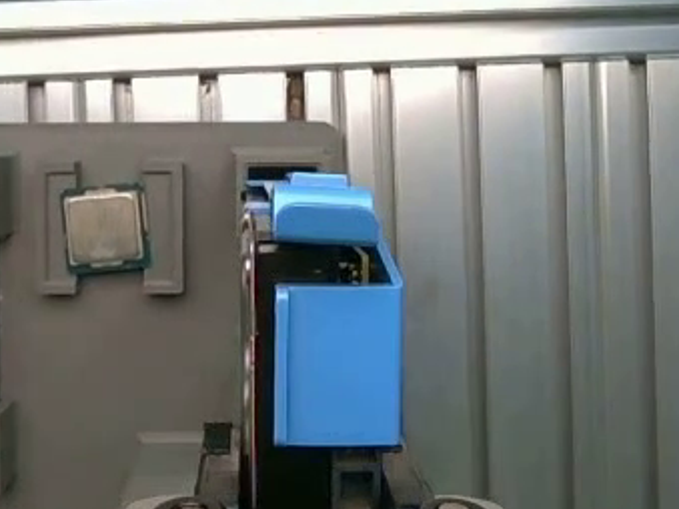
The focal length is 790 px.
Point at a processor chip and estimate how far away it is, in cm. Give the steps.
Position in the image: (105, 217)
Edge pixels: (102, 187), (109, 270)
Size in the image = √((109 − 102)² + (270 − 187)²) = 83 px
True size ≈ 3.7 cm
Distance from the camera = focal length × true size ÷ size in the image = 790 × 3.7 ÷ 83 = 35.2 cm
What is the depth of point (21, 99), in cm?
36.5
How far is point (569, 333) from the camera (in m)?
0.368
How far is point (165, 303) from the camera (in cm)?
35.8
